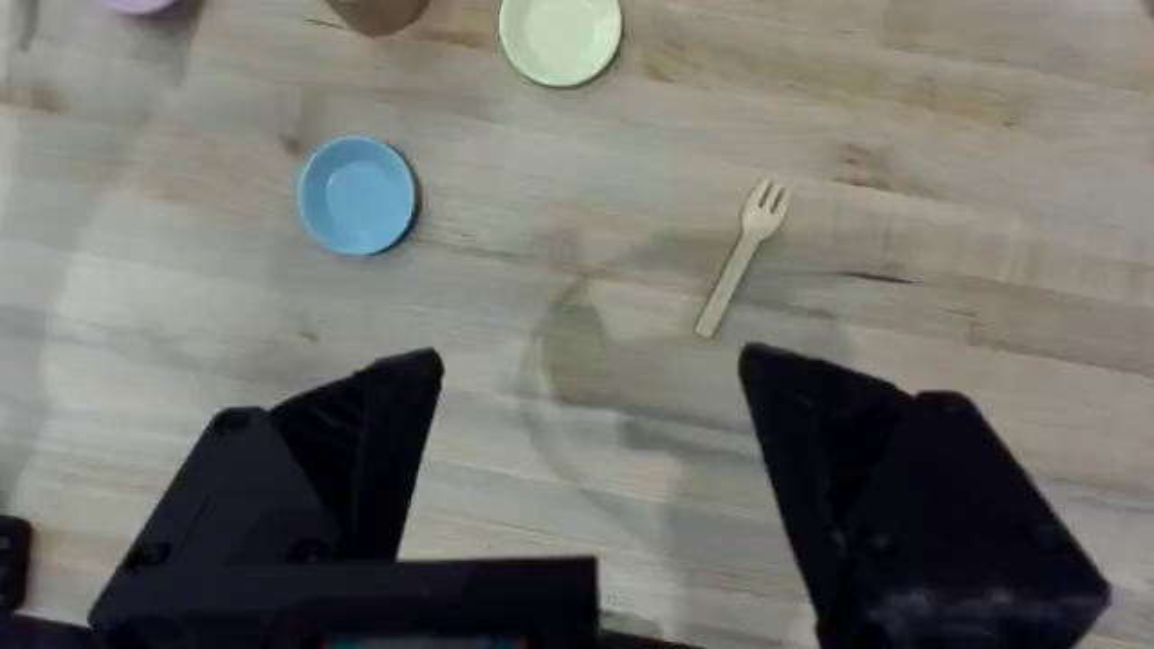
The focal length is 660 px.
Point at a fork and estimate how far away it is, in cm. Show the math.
Pixel: (743, 258)
Opposite edges: (701, 336), (777, 183)
Apparent size = √((777 − 701)² + (336 − 183)²) = 171 px
Physical size ≈ 11.4 cm
Depth = focal length × physical size / apparent size = 660 × 11.4 / 171 = 44.0 cm
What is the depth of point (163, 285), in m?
0.457
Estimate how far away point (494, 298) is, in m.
0.451
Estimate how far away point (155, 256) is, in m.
0.455
